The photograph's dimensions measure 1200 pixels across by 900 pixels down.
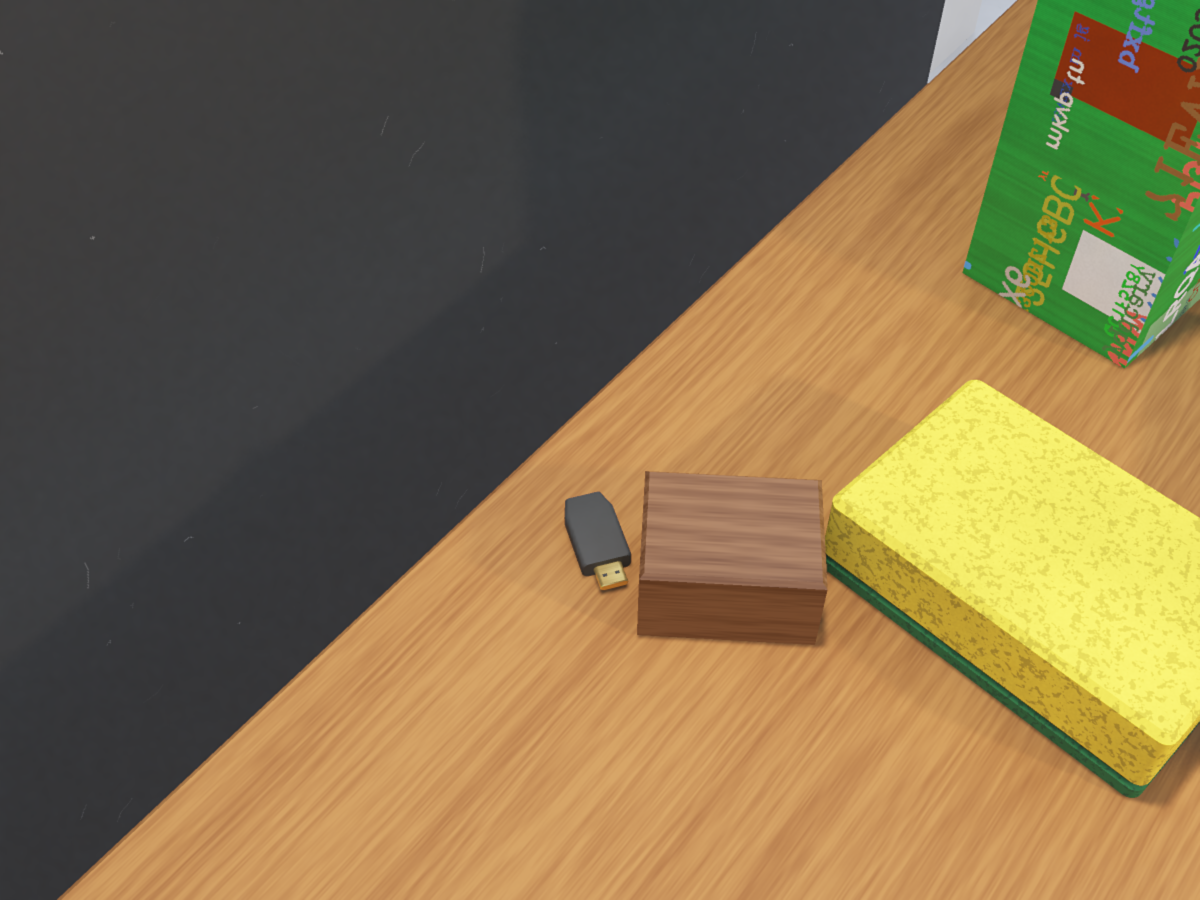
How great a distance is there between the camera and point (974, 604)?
0.337 m

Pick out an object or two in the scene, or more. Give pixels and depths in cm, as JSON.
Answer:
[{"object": "block", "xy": [732, 558], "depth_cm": 34.6}]

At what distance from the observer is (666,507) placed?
1.173 ft

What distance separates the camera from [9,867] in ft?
1.564

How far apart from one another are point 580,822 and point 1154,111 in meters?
0.251

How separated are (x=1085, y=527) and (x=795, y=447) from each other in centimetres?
9.2

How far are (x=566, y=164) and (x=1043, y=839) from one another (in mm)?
334

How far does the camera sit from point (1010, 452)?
368 millimetres

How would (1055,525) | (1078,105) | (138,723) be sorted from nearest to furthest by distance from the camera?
(1055,525) < (1078,105) < (138,723)

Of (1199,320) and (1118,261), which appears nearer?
(1118,261)

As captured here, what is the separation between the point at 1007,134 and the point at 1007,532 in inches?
5.42

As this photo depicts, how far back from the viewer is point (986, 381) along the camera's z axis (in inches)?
16.83

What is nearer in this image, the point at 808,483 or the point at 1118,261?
the point at 808,483

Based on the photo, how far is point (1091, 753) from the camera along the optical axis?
0.336 metres

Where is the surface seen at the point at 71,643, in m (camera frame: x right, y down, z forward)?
(-0.177, 0.065, 0.445)

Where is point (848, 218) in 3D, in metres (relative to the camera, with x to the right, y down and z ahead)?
(0.090, -0.084, 0.480)

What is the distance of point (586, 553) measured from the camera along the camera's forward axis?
37.6 cm

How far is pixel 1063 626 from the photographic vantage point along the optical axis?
33.1 cm
